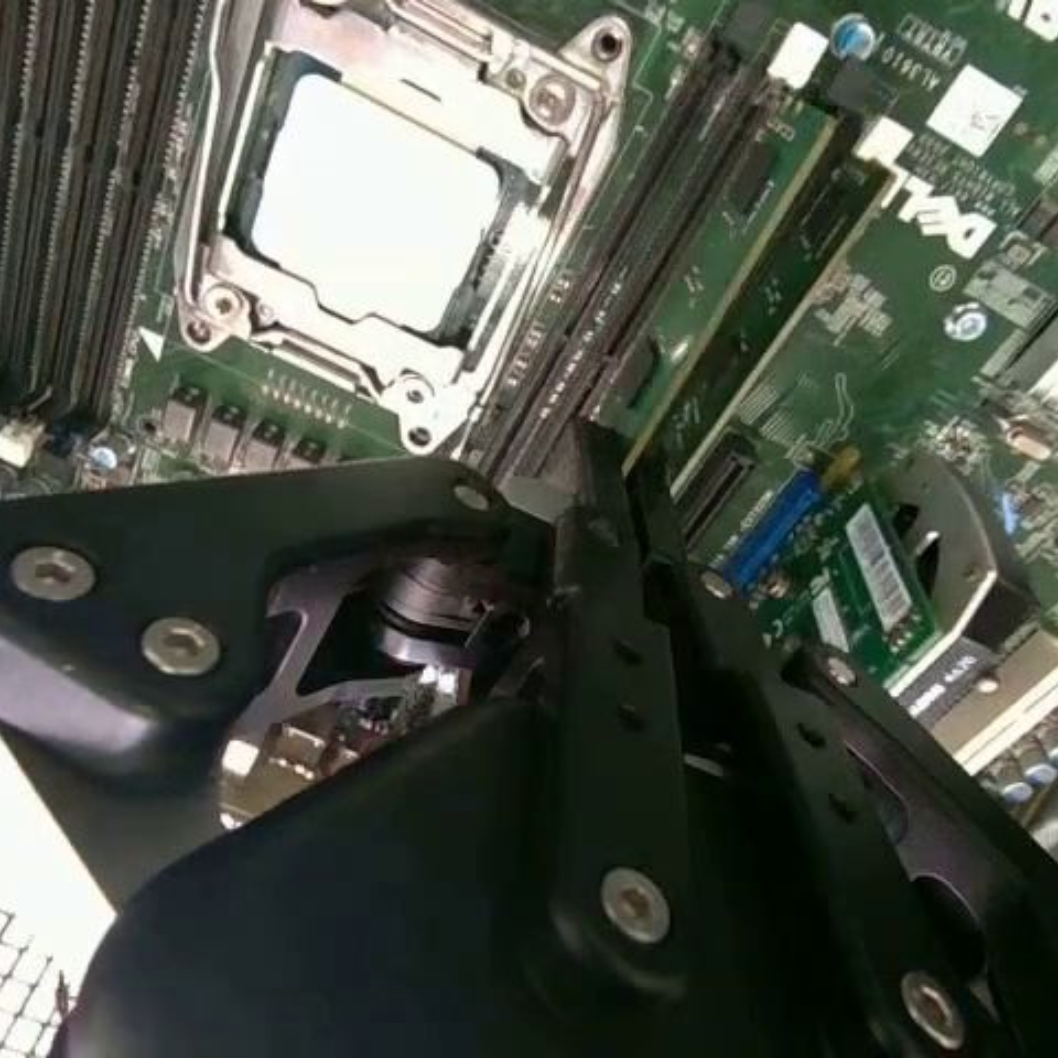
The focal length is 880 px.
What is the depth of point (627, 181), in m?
0.174
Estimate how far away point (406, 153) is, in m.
0.169
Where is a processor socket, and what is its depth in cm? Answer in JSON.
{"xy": [402, 155], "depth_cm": 16.9}
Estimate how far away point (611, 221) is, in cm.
17.8
